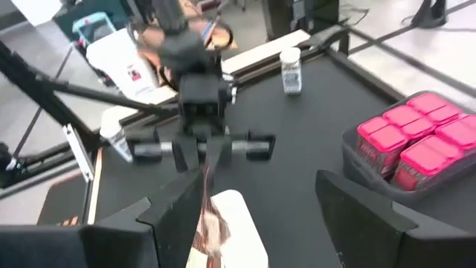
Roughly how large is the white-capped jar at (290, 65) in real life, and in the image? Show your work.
Real span ≈ 11.5 cm
Edges: (289, 48), (292, 94)
Apparent span = √((292 − 289)² + (94 − 48)²) = 46 px
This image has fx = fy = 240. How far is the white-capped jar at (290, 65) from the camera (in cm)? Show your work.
Distance from the camera = focal length × real span / apparent span = 240 × 11.5 / 46 = 60.0 cm
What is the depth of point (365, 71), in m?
0.596
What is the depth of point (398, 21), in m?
2.280
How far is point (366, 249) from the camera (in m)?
0.071
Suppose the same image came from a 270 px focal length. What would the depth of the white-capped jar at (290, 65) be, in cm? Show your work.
Distance from the camera = focal length × real span / apparent span = 270 × 11.5 / 46 = 67.5 cm
